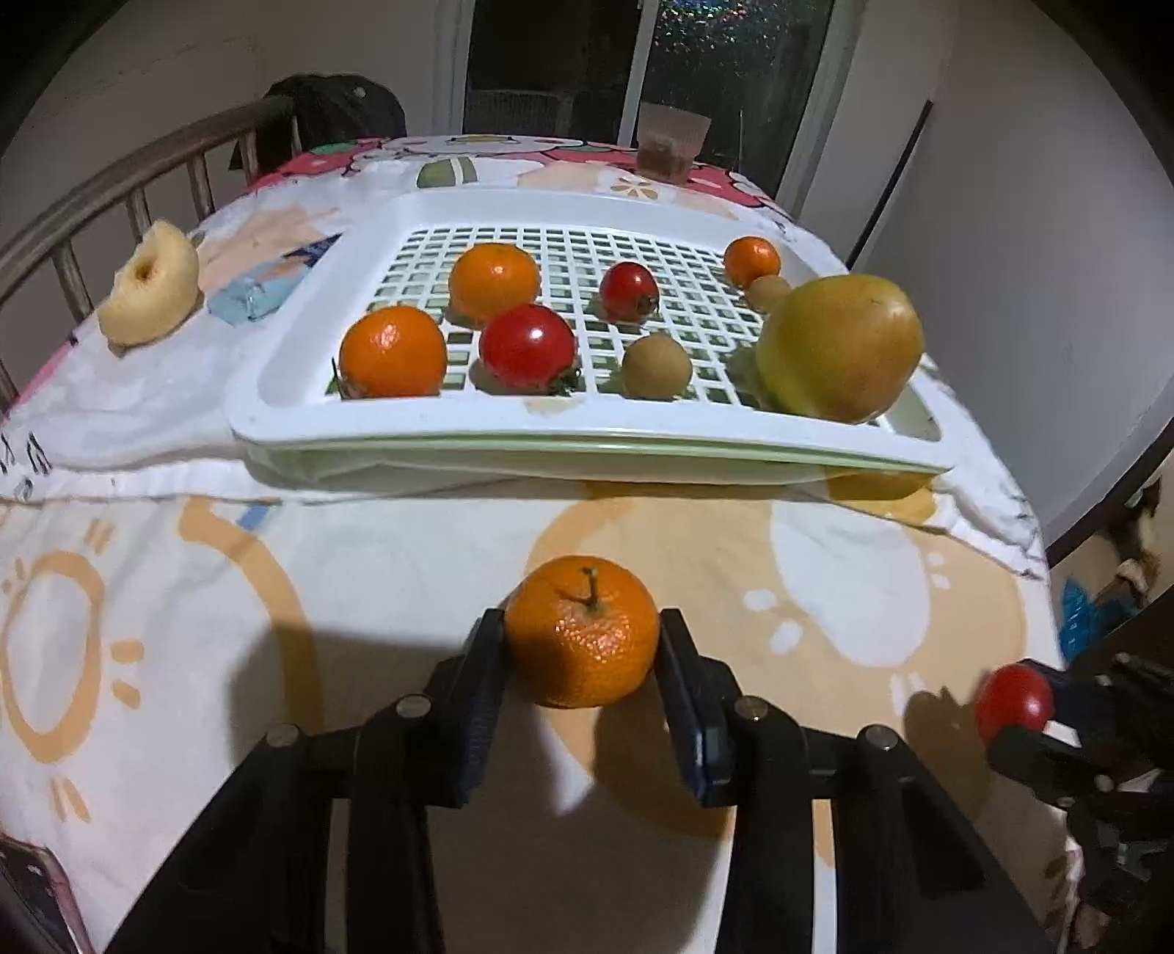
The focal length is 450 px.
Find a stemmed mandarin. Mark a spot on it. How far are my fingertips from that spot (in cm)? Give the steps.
Where the fingertips would meet: pixel (578, 623), depth ≈ 13.1 cm
Stemmed mandarin: pixel (582, 643), depth ≈ 9.8 cm
Ahead = object depth - fingertip depth = 9.8 - 13.1 = -3.3 cm
Right of the fingertips ≈ 0.1 cm
Down from the fingertips ≈ -0.4 cm
Straight-line distance = √(ahead² + right² + down²) = √((-3.3)² + 0.1² + (-0.4)²) = 3.3 cm
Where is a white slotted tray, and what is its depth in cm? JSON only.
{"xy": [588, 435], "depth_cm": 12.4}
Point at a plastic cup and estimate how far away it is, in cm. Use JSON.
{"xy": [672, 151], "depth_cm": 40.9}
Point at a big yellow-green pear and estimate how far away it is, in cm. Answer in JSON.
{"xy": [841, 358], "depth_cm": 14.3}
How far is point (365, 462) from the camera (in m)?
0.137
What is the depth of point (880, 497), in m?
0.177
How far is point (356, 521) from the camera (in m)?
0.141
